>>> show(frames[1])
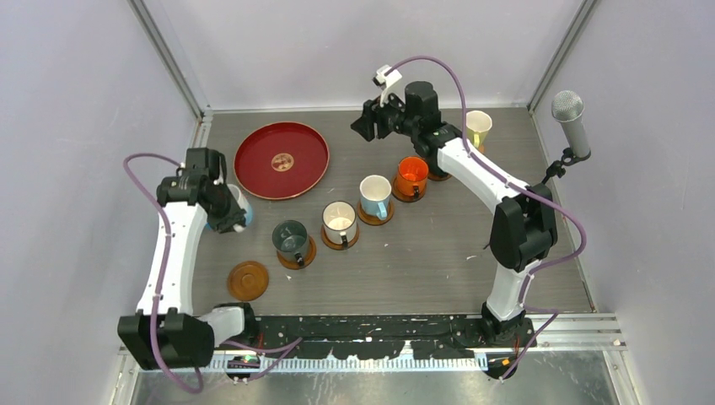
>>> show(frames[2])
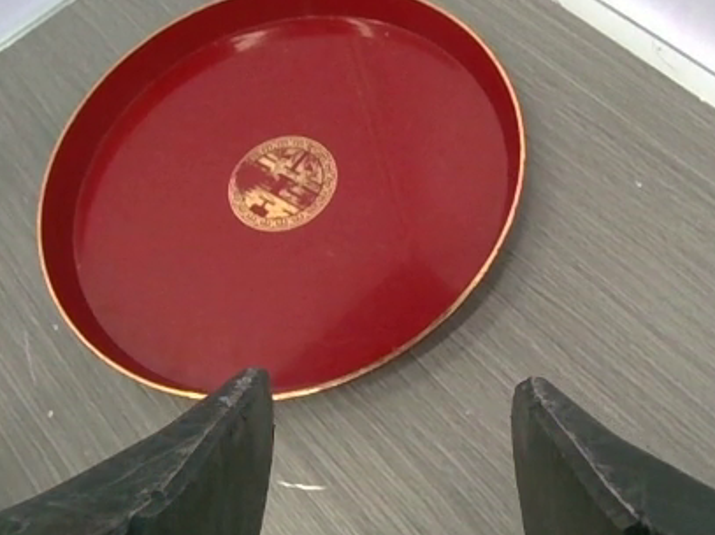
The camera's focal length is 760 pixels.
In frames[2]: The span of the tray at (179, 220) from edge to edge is 303 millimeters.
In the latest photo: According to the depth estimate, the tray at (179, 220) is 480 millimeters from the camera.
